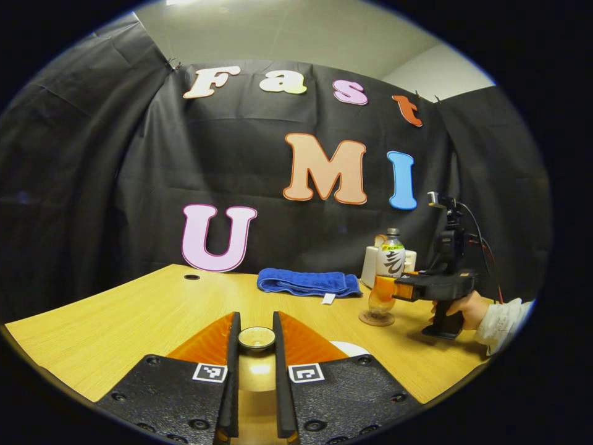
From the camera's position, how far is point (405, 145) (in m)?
0.841

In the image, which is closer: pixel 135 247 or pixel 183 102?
pixel 135 247

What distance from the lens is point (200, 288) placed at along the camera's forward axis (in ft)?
1.536

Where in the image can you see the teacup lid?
[256,337]

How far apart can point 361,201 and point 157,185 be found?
2.730 feet

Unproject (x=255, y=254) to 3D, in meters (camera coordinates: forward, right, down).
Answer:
(0.721, -0.152, 0.136)

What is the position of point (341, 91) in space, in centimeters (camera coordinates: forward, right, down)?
(83.1, 29.3, -79.6)

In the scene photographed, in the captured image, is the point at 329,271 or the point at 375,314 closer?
the point at 375,314

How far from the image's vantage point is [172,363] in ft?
0.186

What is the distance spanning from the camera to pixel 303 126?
77.7cm

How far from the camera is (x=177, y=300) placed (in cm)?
35.0

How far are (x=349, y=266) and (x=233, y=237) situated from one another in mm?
480

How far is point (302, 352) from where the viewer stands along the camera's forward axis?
9.3 cm

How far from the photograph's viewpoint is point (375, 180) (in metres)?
0.806

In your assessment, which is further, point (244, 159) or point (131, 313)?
point (244, 159)

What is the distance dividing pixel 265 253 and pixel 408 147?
0.919 meters

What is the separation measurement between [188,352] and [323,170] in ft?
2.552

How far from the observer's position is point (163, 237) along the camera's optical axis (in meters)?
0.631
